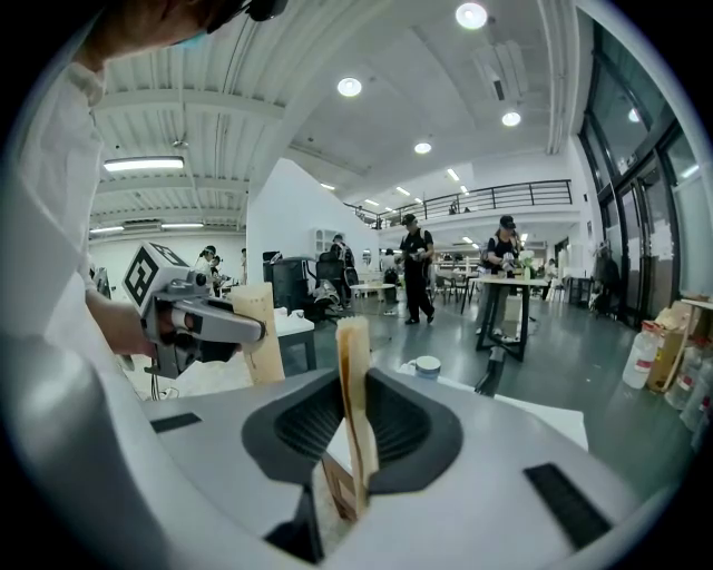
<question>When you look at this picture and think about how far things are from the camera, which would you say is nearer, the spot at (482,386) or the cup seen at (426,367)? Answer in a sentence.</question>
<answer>Of the spot at (482,386) and the cup seen at (426,367), the lower depth value goes to the spot at (482,386).</answer>
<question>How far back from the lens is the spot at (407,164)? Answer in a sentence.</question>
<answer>The spot at (407,164) appears at a camera distance of 612 cm.</answer>
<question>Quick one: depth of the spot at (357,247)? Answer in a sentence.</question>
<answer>The distance from the camera to the spot at (357,247) comes out to 513 cm.</answer>
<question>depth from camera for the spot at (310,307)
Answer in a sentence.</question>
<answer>In this image, the depth of the spot at (310,307) is roughly 259 cm.</answer>
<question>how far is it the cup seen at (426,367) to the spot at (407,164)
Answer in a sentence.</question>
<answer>The cup seen at (426,367) and the spot at (407,164) are 807 cm apart.</answer>
